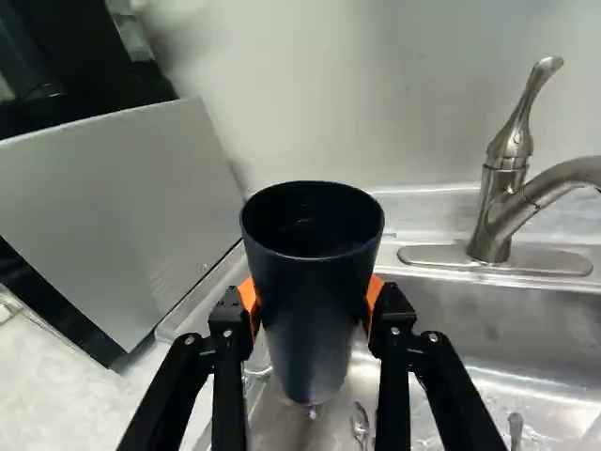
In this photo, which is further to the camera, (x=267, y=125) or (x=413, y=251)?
(x=267, y=125)

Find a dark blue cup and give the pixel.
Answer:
(313, 324)

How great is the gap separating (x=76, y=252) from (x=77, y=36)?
0.929 feet

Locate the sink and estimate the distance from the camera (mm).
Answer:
(487, 324), 357 mm

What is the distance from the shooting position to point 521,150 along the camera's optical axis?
258mm

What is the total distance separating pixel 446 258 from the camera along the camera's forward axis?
371 millimetres

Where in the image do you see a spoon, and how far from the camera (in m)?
(360, 423), 0.376 m

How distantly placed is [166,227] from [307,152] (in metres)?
0.303

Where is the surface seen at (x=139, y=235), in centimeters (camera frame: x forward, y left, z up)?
(33.1, 25.2, -0.2)

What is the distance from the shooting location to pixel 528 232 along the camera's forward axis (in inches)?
15.09

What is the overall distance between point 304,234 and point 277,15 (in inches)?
16.10

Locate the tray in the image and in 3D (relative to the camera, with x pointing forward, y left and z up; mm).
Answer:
(172, 324), at (373, 229, -152)

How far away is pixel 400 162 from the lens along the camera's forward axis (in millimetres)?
424

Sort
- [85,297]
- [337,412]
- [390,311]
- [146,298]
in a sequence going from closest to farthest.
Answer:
[390,311] < [85,297] < [146,298] < [337,412]

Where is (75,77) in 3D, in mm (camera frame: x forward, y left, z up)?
(279, 304, 203)

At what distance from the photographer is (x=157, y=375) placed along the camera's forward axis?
10.1 centimetres

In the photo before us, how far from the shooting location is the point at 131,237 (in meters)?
0.322

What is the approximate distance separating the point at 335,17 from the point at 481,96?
0.825 ft

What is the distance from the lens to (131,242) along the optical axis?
32.2 centimetres

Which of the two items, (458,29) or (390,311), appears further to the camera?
(458,29)

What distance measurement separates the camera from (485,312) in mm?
351
